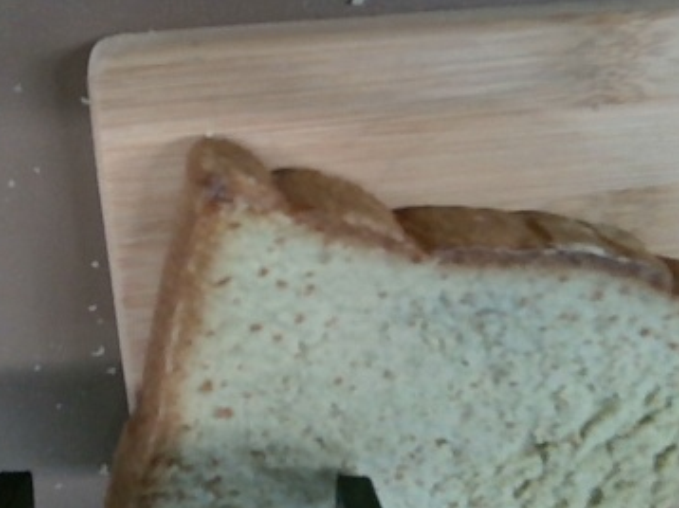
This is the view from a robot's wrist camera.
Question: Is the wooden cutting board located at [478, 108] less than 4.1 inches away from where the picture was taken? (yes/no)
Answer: No.

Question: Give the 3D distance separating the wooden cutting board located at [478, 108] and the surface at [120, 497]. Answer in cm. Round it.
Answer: 11 centimetres.

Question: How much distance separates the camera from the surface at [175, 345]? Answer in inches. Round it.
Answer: 5 inches.

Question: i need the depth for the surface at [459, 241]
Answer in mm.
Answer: 140 millimetres.

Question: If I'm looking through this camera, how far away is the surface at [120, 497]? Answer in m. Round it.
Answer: 0.15 metres.

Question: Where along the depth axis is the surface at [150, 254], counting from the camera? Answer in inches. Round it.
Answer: 6 inches.

